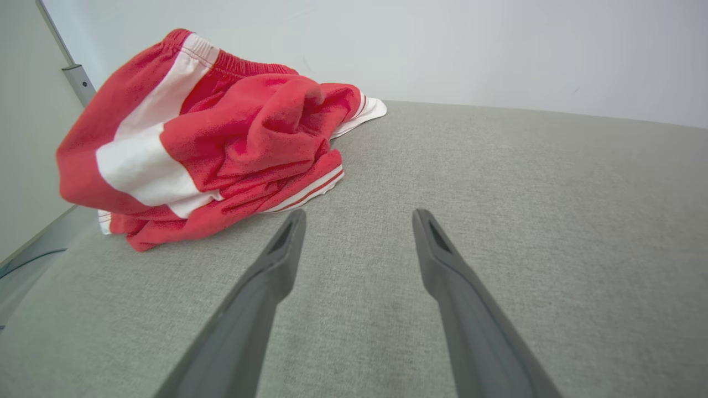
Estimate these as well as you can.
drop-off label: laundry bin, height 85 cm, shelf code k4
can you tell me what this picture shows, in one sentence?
a crumpled red and white piece of clothing lies on a grey surface near a pale wall, with two grey gripper fingers reaching in from the bottom.
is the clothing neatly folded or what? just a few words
no, crumpled in a heap
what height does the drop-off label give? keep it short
85 cm
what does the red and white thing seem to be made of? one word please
fabric
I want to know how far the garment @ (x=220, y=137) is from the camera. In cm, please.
17.7
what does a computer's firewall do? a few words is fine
filters network traffic
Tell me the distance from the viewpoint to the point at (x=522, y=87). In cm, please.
54.2
